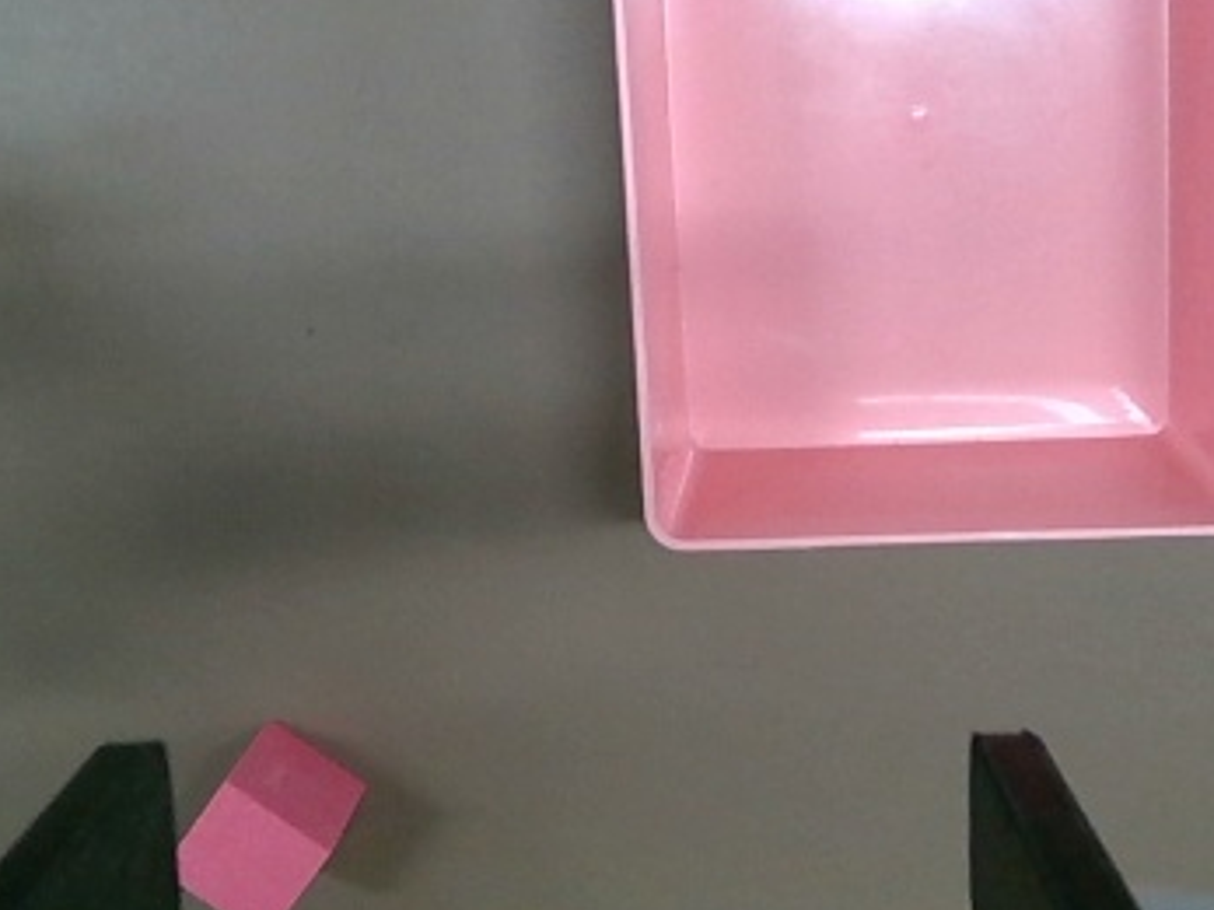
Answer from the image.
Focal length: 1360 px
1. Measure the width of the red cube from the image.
6.0 centimeters.
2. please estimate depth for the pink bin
55.0 centimeters.
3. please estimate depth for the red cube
62.3 centimeters.
